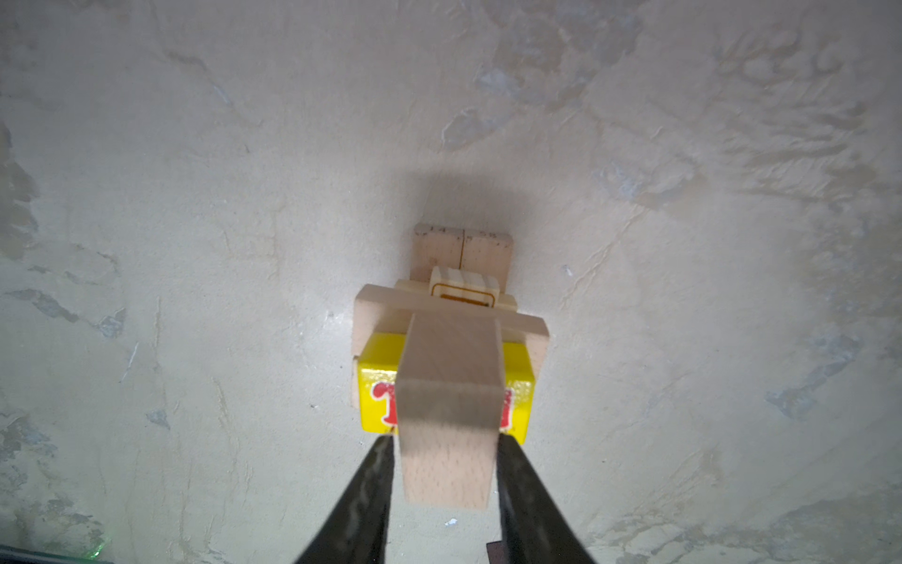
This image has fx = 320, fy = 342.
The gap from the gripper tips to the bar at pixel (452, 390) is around 2.6 cm.
